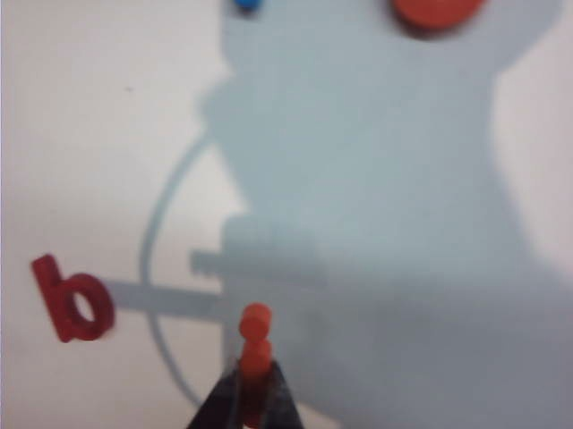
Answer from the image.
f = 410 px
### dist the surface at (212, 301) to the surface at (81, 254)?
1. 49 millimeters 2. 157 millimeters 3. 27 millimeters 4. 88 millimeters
1. 49 millimeters

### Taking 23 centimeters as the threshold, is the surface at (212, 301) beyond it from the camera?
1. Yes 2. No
2. No

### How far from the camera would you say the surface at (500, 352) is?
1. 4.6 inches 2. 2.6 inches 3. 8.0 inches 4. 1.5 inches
1. 4.6 inches

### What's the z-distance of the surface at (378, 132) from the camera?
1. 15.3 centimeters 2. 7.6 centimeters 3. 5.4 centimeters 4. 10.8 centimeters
4. 10.8 centimeters

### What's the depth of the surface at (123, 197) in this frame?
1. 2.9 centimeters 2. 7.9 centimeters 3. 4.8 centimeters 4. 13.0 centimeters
4. 13.0 centimeters

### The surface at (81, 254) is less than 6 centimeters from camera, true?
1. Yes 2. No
2. No

